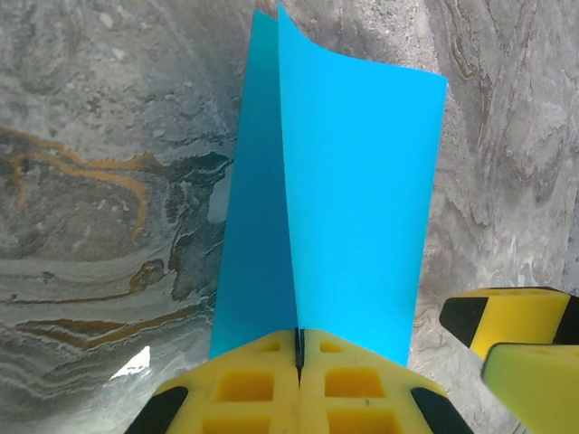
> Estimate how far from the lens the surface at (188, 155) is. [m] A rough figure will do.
0.10
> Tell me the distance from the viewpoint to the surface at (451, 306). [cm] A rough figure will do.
19
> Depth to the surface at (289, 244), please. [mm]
120
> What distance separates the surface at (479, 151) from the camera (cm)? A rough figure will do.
24
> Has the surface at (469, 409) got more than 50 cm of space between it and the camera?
no
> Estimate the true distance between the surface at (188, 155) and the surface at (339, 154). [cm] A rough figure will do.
6
